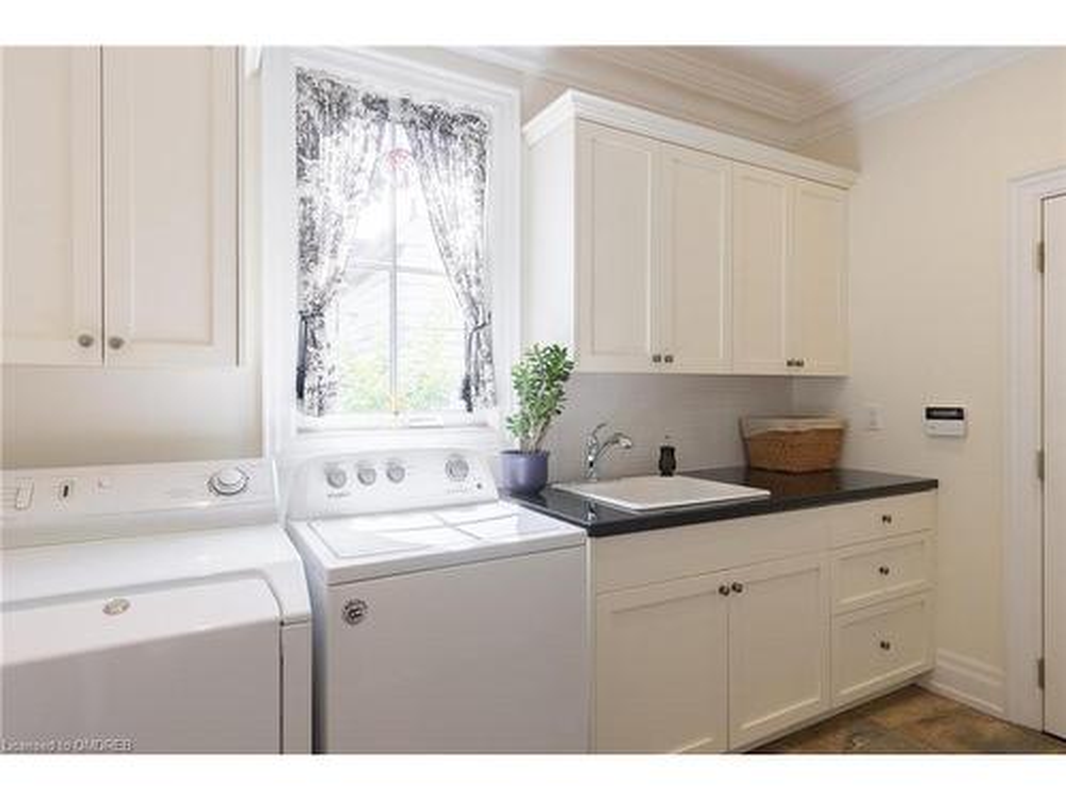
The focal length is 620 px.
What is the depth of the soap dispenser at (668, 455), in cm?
260.2
